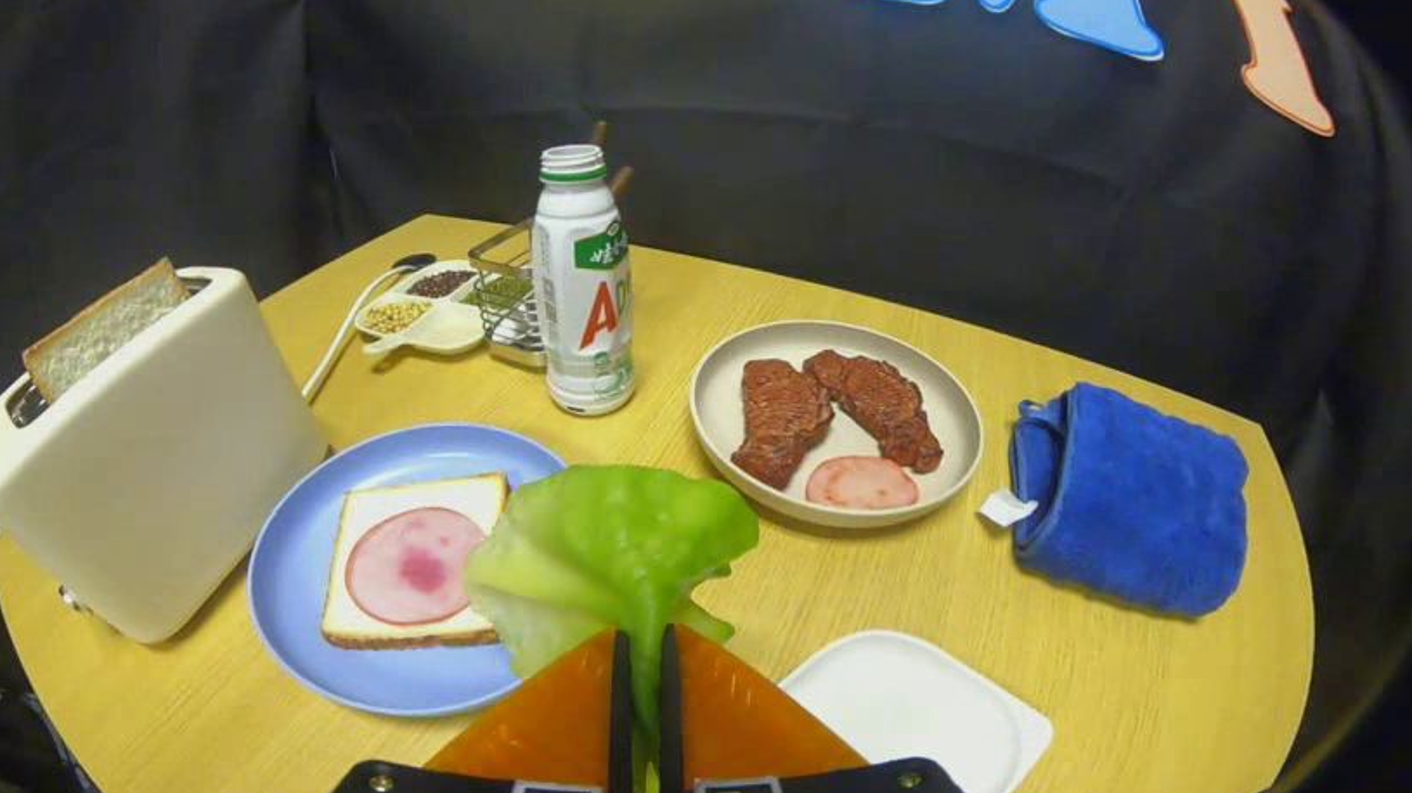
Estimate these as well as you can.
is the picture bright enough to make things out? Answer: yes, the table is well lit
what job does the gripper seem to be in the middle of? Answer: putting together a sandwich
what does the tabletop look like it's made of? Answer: it looks like light wood or a wood-look laminate.
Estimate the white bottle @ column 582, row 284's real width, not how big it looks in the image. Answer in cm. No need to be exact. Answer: Probably around 6 centimeters.
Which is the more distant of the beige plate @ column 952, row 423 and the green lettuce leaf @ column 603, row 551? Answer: It's the beige plate.
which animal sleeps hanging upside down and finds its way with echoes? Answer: a bat
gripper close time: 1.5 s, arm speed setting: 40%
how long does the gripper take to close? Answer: 1.5 s
